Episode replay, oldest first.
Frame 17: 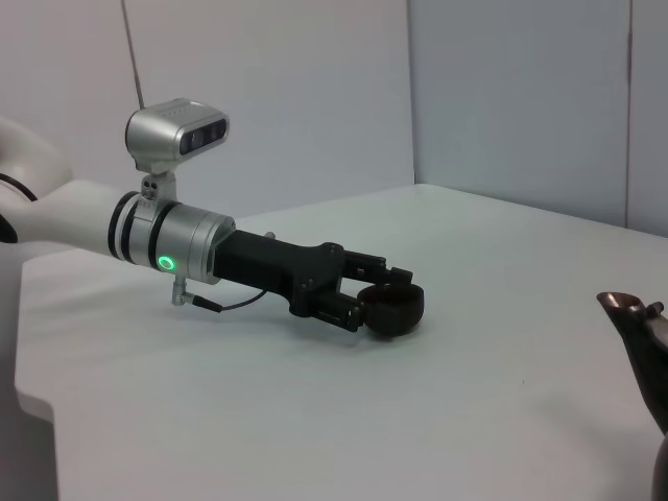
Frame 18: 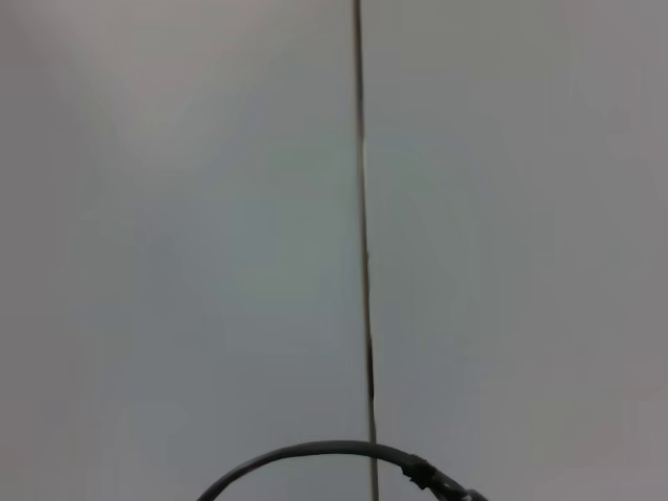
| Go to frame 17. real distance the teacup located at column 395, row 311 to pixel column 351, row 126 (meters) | 0.525 |
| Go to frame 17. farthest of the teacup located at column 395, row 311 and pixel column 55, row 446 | teacup located at column 395, row 311 |
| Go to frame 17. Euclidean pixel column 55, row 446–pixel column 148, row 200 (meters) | 0.195 |
